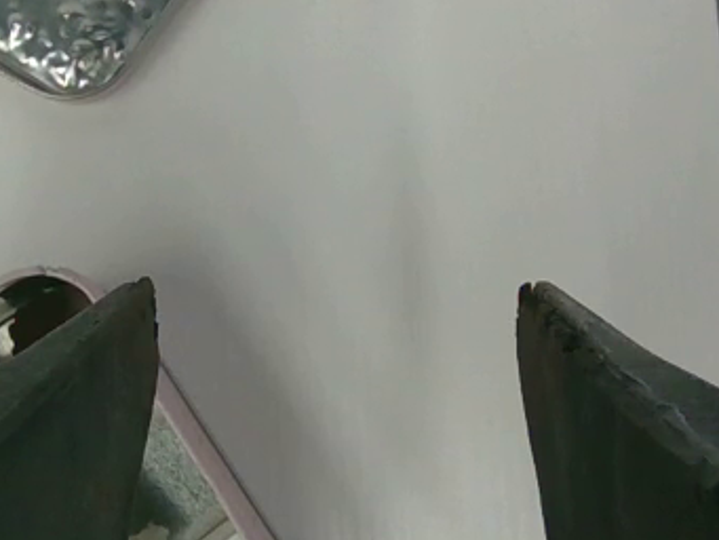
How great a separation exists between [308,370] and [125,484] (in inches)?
6.50

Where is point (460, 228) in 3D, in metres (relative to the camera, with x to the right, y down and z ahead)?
(0.033, -0.014, 0.303)

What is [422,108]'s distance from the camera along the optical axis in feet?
1.006

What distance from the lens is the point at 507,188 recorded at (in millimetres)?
307

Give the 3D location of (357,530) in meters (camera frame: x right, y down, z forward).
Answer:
(-0.001, 0.080, 0.289)

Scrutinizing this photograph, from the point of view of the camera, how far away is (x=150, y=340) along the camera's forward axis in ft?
0.473

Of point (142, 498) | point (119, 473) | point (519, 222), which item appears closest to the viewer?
point (119, 473)

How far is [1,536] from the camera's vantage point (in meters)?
0.083

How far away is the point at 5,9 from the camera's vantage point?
0.293 meters

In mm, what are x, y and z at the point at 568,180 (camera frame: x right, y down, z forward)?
(71, -31, 309)

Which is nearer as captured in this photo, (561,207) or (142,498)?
(142,498)

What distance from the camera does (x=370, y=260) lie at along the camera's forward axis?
11.76 inches

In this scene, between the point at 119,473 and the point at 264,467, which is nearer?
the point at 119,473

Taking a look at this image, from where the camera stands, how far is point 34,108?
11.50 inches

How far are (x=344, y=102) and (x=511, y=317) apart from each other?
90mm

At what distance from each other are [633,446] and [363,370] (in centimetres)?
20.6

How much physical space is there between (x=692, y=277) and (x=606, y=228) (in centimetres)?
3.4

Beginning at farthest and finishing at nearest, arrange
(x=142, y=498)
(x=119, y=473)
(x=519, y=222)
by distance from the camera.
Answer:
(x=519, y=222) > (x=142, y=498) > (x=119, y=473)

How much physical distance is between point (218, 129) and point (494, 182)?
0.094 metres

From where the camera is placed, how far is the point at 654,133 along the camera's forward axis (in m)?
0.315

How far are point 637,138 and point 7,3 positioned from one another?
21.8cm

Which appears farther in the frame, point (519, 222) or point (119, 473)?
point (519, 222)

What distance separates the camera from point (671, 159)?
12.38 inches
